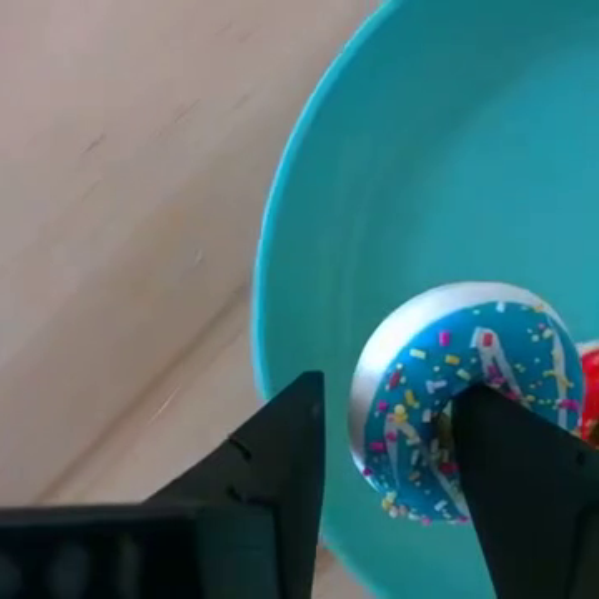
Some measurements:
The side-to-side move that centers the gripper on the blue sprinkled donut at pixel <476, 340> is 14 mm right.
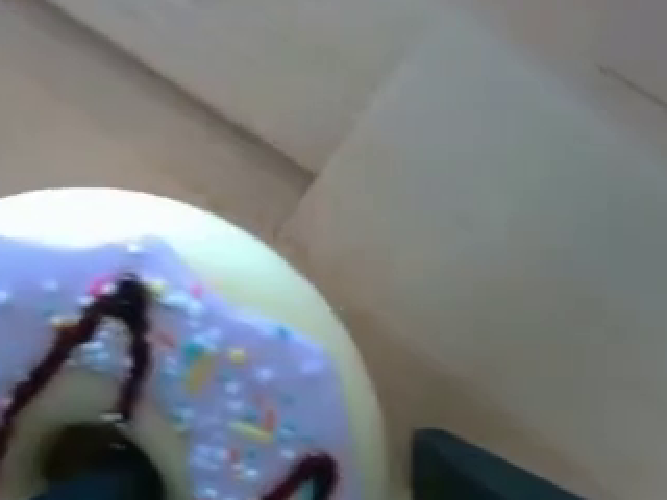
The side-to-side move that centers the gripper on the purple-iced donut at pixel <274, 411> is 6 mm left.
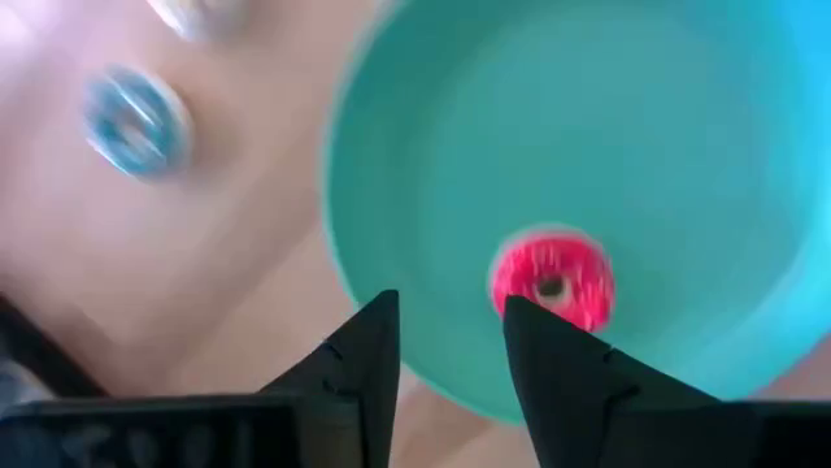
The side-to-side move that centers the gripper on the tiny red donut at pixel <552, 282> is 48 mm right.
